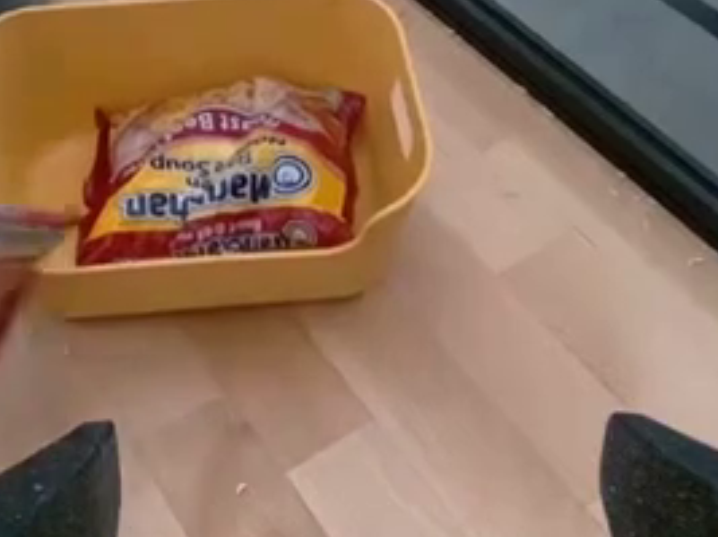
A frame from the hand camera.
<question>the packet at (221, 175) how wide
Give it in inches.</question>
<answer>That'd be about 4.9 inches.</answer>
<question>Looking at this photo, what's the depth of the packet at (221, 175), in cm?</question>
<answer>Somewhere near 39.3 centimetres.</answer>
